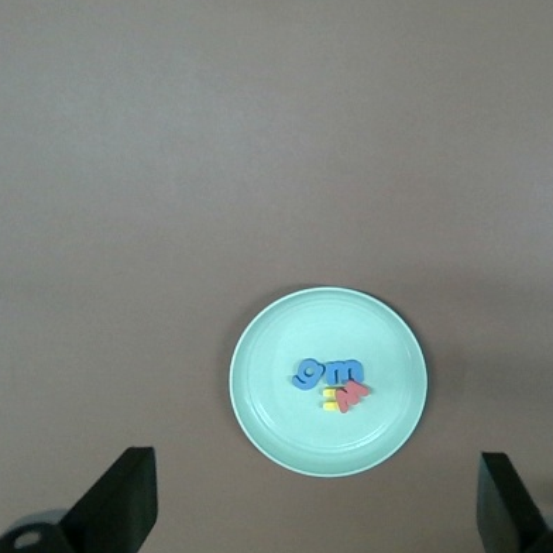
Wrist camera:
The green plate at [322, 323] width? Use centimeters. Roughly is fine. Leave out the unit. 20
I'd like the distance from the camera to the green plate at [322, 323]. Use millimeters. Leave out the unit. 566
